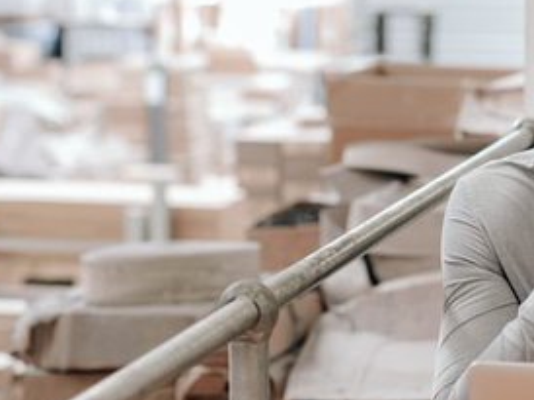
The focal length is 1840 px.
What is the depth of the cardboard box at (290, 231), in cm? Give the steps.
Edges: (256, 243), (331, 206)
Physical size ~ 19.3 cm
Apparent size = sqrt((331 - 256)**2 + (243 - 206)**2) = 84 px
Depth = focal length * physical size / apparent size = 1840 * 19.3 / 84 = 422.8 cm
